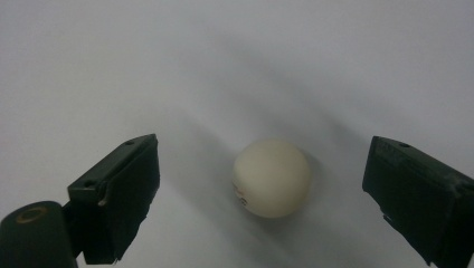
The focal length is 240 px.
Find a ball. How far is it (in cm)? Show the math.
Position in the image: (272, 171)
Edges: (233, 178), (310, 178)
Size in pixels = 310 - 233 = 77 px
Physical size ≈ 3.7 cm
Distance from the camera = focal length × physical size / size in pixels = 240 × 3.7 / 77 = 11.5 cm
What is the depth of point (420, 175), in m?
0.066
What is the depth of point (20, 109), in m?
0.170
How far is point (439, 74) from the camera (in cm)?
15.9
